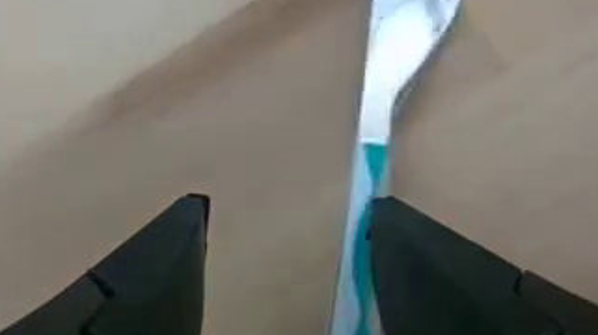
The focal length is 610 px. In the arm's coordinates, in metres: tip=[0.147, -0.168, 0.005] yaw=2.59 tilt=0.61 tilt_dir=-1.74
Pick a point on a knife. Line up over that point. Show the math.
Knife: at (390, 73)
Spot straight below the gripper: (317, 232)
Offset right in the picture ≈ 0.016 m
Offset up in the picture ≈ 0.033 m
Picture right, in the arm's axes = (cos(yaw), sin(yaw)) = (cos(2.59), sin(2.59)) = (-0.852, 0.524)
Picture up, in the arm's axes = (-sin(yaw), cos(yaw)) = (-0.524, -0.852)
Move = offset right · picture right + offset up · picture up = 0.016 · (-0.852, 0.524) + 0.033 · (-0.524, -0.852) = (-0.031, -0.020) m
Goal = tip + move = (0.147, -0.168) + (-0.031, -0.020) = (0.116, -0.188) m
Distance to move = √((-0.031)² + (-0.020)²) = 0.037 m
Lined up before moving (within 0.02 m)? 0.037 ≥ 0.02, so no
